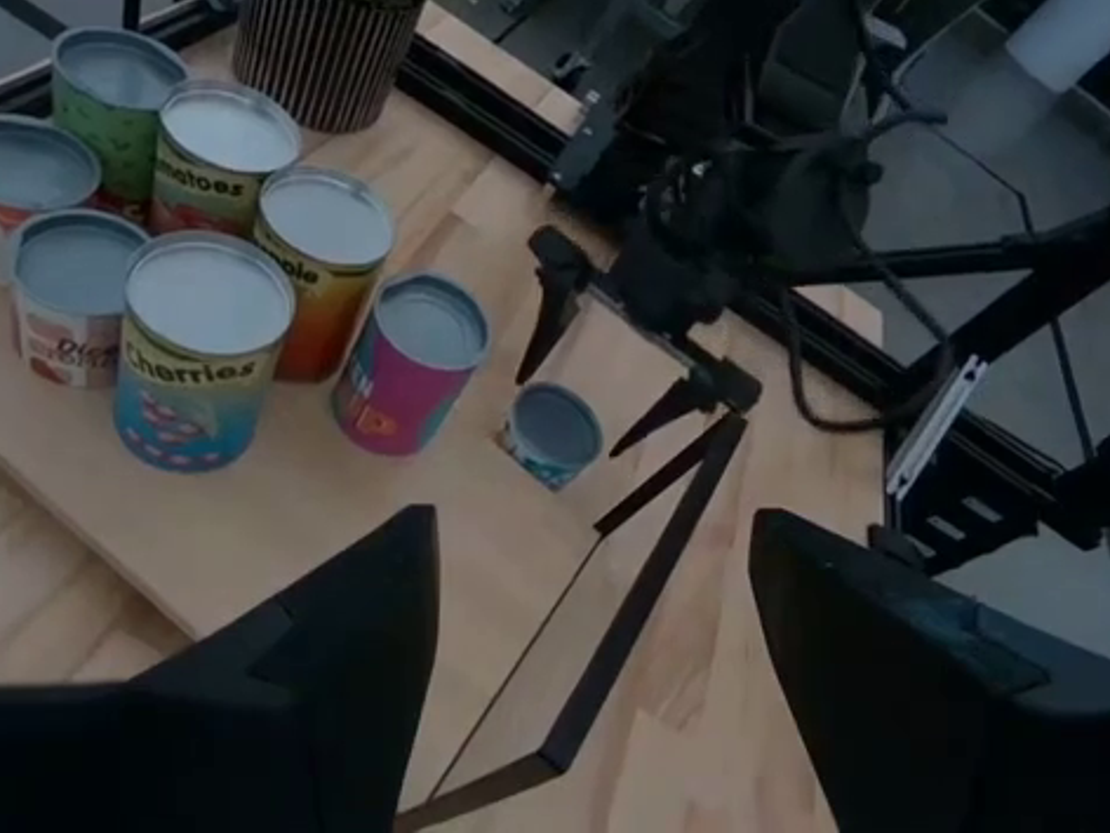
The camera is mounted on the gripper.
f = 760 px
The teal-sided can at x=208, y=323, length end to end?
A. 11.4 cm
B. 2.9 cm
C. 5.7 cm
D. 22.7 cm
A. 11.4 cm

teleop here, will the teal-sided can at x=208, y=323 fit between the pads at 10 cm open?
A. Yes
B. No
A. Yes

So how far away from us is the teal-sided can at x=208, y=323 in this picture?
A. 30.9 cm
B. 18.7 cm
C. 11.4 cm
A. 30.9 cm

